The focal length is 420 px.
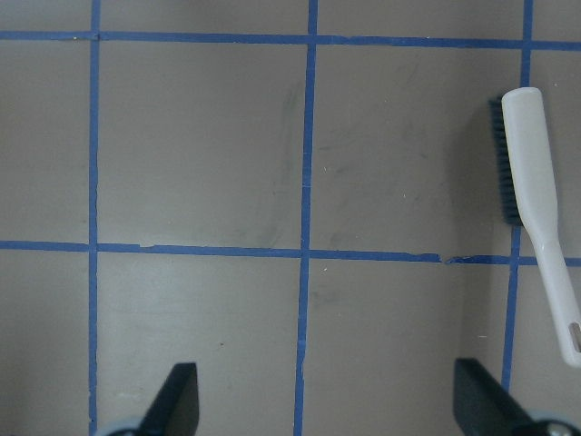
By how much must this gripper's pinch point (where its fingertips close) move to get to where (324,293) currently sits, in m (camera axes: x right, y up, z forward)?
(0.025, -0.027, 0.323)

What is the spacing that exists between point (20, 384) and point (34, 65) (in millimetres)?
372

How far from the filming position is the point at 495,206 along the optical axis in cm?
47.1

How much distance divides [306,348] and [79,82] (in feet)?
1.299

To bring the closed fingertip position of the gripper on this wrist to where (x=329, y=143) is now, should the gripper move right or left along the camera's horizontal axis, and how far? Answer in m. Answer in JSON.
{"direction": "right", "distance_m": 0.031}

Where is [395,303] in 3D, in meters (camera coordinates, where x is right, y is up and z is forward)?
(0.119, -0.096, 0.482)

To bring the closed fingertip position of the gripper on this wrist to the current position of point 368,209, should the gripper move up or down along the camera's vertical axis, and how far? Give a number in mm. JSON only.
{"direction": "up", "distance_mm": 69}

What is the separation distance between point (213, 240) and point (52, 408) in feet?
0.926

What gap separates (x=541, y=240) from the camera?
417 mm

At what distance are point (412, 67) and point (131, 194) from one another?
1.130 feet

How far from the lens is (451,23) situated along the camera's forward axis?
457 millimetres

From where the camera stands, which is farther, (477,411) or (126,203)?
(126,203)

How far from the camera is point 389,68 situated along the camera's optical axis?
0.462 meters

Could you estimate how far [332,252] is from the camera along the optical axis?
0.479m

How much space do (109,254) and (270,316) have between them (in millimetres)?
199

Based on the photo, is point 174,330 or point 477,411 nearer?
point 477,411

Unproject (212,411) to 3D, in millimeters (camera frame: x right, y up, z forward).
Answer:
(-93, -227, 496)

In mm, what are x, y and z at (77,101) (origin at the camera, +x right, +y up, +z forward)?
(-240, 133, 472)

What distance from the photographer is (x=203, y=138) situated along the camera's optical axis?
473 millimetres

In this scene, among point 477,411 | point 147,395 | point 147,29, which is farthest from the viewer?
point 147,395

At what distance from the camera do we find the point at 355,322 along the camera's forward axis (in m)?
0.485

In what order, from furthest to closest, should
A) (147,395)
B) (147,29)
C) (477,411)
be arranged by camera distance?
(147,395) → (147,29) → (477,411)

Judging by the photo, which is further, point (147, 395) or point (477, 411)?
point (147, 395)

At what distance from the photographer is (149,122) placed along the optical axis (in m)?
0.472

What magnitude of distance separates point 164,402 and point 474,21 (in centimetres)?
49.0

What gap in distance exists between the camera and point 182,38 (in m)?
0.465

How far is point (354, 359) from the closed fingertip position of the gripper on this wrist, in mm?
349
